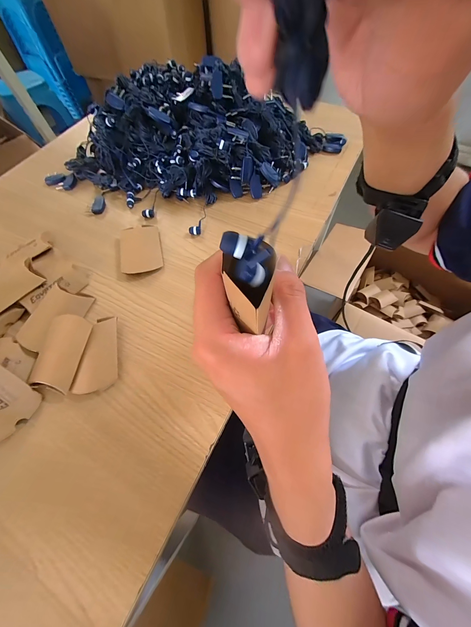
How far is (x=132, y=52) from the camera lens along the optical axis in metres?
1.20

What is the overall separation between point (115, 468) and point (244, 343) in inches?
8.56

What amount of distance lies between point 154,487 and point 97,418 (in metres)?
0.09

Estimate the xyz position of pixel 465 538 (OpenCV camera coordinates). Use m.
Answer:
(0.163, 0.160, 0.171)

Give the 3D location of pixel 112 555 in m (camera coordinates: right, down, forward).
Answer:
(-0.108, 0.212, 0.212)

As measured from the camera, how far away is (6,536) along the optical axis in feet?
0.72

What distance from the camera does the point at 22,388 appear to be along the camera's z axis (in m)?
0.27

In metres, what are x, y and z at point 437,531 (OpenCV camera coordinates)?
(0.165, 0.178, 0.197)

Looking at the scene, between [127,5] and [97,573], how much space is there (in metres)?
1.77

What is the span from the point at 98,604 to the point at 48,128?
1926mm

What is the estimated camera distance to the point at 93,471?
9.41 inches

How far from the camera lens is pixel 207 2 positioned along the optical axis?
1.12 metres

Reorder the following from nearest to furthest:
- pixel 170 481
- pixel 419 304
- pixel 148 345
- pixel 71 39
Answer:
pixel 170 481, pixel 148 345, pixel 419 304, pixel 71 39

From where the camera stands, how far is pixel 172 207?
41.2cm

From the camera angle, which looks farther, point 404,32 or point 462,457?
point 462,457

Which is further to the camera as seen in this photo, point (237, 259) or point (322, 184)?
point (322, 184)

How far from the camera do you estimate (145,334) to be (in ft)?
1.00

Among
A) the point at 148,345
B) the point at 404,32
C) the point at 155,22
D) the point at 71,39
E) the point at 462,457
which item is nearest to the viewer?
the point at 404,32

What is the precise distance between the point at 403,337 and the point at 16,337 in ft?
2.64

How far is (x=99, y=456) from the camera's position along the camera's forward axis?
245mm

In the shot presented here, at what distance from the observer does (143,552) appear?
211 millimetres

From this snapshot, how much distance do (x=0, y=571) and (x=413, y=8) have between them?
1.392 ft
